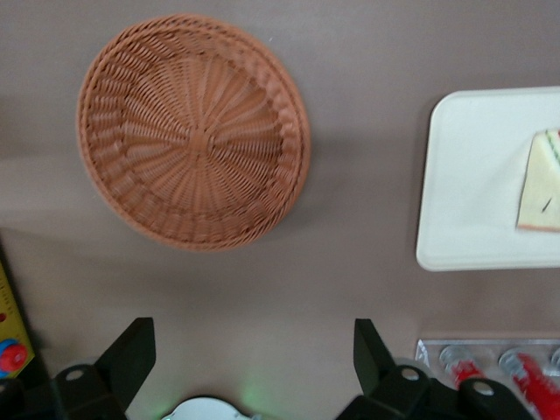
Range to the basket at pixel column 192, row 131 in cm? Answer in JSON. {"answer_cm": 45.7}
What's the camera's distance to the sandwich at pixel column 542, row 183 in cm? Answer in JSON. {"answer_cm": 47.4}
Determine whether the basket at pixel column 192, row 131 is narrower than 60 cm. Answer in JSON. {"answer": true}
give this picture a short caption robot gripper above a tabletop
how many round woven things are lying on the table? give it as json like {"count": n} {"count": 1}
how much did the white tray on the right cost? i can't tell its price from a photo.
